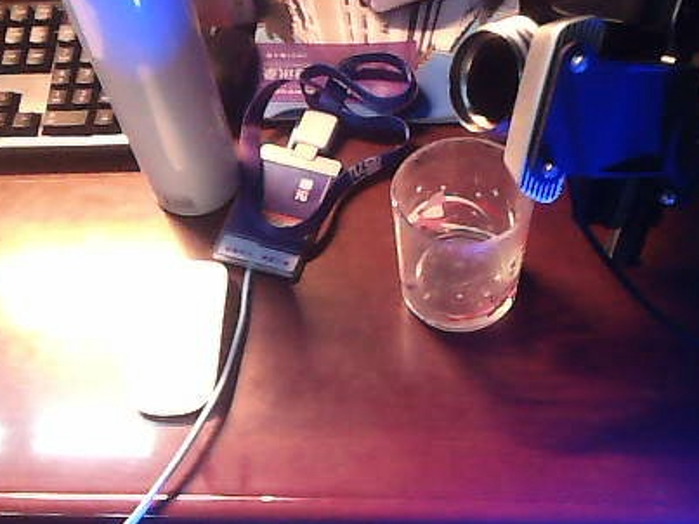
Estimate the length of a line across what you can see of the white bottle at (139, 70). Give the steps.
Physical span ≈ 6.3 cm
Edge pixels: (103, 86), (202, 43)
Span in pixels = √((202 - 103)² + (86 - 43)²) = 108 px
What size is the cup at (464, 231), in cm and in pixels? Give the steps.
Physical span ≈ 11.5 cm
Edge pixels: (454, 137), (475, 329)
Span in pixels = √((475 - 454)² + (329 - 137)²) = 193 px
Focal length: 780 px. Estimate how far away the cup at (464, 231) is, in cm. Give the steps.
Depth = focal length · physical span / span in pixels = 780 · 11.5 / 193 = 46.5 cm
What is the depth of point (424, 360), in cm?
48.6
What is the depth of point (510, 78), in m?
0.38
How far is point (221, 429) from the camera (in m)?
0.47
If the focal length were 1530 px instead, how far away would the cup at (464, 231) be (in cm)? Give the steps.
Depth = focal length · physical span / span in pixels = 1530 · 11.5 / 193 = 91.2 cm
